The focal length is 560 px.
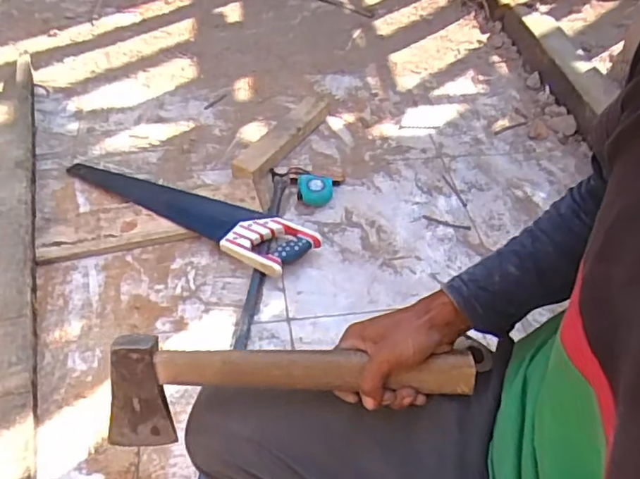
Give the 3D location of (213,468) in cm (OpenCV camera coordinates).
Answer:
(-10.4, 22.2, 54.4)

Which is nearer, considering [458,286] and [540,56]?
[458,286]

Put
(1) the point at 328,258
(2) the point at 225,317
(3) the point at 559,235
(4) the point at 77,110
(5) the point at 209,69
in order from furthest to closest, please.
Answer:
(5) the point at 209,69 → (4) the point at 77,110 → (1) the point at 328,258 → (2) the point at 225,317 → (3) the point at 559,235

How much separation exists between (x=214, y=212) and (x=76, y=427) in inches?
17.49

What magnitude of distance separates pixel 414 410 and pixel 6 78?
1284 millimetres

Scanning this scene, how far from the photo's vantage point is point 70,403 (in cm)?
81.6

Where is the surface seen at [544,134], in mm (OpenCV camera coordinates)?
(539, -251, 1343)

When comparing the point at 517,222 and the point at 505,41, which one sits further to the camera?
the point at 505,41

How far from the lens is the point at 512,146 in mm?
1325

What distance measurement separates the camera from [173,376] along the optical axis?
20.24 inches

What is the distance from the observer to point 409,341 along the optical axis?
502 mm

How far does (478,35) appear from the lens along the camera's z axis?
1.649 meters

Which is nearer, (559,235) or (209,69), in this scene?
(559,235)

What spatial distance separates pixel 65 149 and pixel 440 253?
0.815m

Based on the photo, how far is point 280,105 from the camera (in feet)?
4.480

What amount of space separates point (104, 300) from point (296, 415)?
542 mm

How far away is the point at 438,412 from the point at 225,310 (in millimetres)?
497

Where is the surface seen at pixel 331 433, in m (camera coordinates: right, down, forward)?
(0.011, 0.186, 0.536)

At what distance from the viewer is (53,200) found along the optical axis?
110.2 cm

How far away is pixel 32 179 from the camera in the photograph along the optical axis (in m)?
1.076

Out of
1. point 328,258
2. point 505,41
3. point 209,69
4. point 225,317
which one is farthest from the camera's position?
point 505,41

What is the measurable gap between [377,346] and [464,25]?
144.6 cm

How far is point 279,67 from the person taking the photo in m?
1.463
